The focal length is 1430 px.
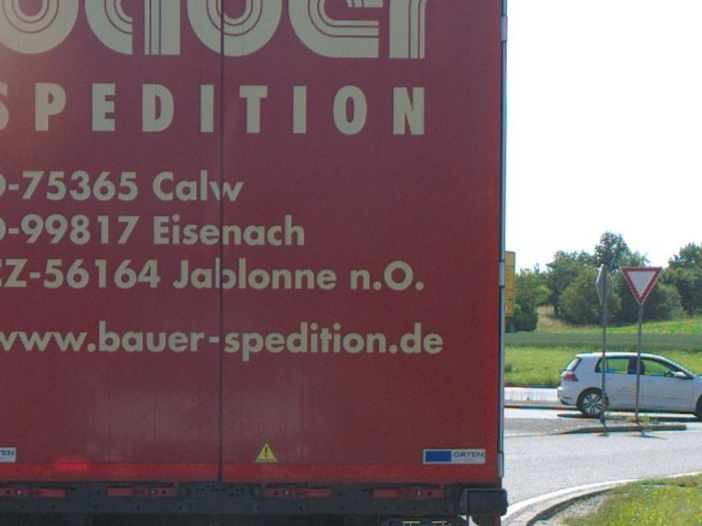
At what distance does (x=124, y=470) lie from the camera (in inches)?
242

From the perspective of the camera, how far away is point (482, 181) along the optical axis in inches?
253

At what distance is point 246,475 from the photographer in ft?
20.4

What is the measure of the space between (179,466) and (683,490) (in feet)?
37.5

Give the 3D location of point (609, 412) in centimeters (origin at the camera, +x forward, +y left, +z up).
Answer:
(3031, -539, -300)

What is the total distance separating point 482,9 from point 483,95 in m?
0.36

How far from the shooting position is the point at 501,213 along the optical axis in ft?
21.2

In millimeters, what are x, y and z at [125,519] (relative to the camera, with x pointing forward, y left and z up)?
(8358, 1341, -1458)

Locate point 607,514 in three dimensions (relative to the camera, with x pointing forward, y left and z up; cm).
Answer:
(1400, -247, -234)

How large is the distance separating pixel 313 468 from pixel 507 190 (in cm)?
152

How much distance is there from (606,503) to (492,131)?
9.35m

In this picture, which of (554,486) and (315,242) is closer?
(315,242)

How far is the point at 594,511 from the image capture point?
14.5m

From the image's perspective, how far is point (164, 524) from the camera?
8.35m

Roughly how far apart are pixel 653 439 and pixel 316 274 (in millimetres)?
20726

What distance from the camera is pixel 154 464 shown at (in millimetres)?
6179

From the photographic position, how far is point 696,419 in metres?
32.9

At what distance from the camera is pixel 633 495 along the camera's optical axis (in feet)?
52.6

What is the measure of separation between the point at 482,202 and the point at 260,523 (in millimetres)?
3534
